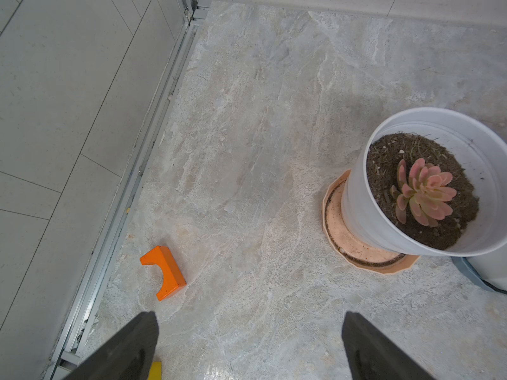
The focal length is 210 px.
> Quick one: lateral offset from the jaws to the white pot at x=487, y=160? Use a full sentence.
Measured sideways from the fingers, the position of the white pot at x=487, y=160 is 0.223 m right.
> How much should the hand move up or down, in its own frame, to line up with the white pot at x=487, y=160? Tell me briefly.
It's 0.029 m up in the gripper's frame.
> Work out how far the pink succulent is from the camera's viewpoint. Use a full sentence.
In this image, the depth of the pink succulent is roughly 0.201 m.
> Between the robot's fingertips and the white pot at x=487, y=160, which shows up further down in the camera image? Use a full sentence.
In the camera image, the robot's fingertips appear further down.
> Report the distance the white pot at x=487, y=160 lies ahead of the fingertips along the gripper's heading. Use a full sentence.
The forward offset of the white pot at x=487, y=160 from the gripper's fingertips along the tool axis is 0.131 m.
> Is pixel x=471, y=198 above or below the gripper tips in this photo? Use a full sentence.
In the photo, pixel x=471, y=198 is above the gripper tips.
